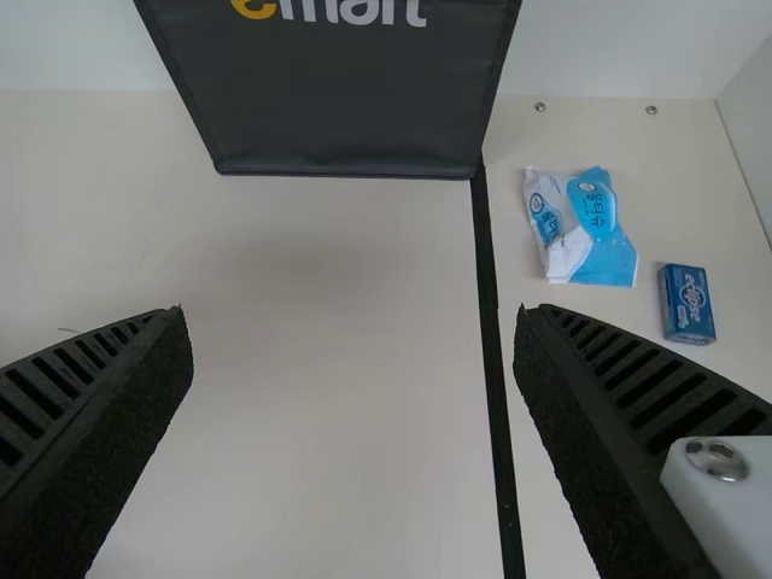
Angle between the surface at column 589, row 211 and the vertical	81 degrees
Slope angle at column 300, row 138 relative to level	87 degrees
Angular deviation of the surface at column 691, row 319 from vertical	89 degrees
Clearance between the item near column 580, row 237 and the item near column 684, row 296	3.8cm
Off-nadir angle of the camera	25 degrees
